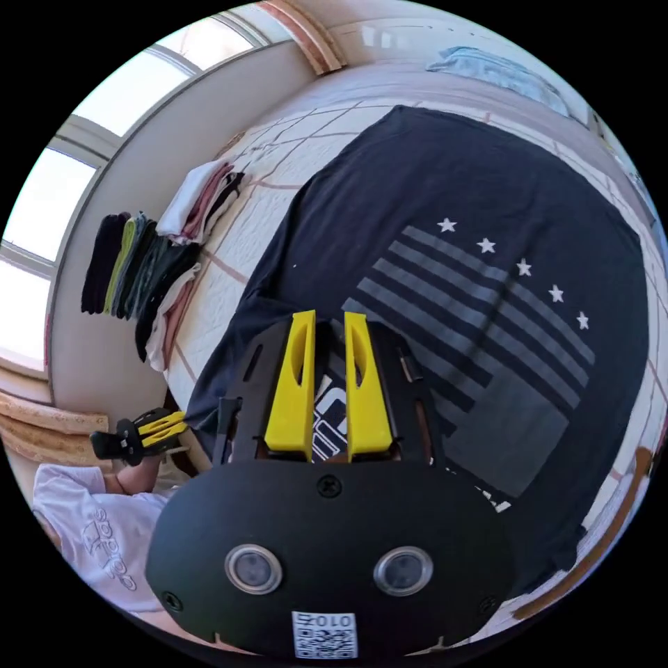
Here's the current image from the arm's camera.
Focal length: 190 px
Distance of the surface at x=286, y=433 from the lens?
a. 0.03 m
b. 0.02 m
c. 0.06 m

c

Length of the straight line joining the surface at x=472, y=344 and the surface at x=286, y=433?
a. 0.32 m
b. 0.16 m

b

ok so the surface at x=472, y=344 and the surface at x=332, y=225, which one is further away from the camera in this shot
a. the surface at x=332, y=225
b. the surface at x=472, y=344

a

Is the camera more than 0.1 m away from the surface at x=344, y=485?
a. No
b. Yes

a

Am I right that the surface at x=217, y=245 is closer to the camera than the surface at x=493, y=225, or not?
a. Yes
b. No

b

From the camera's point of view, is the surface at x=329, y=258 more than 0.14 m away?
a. Yes
b. No

a

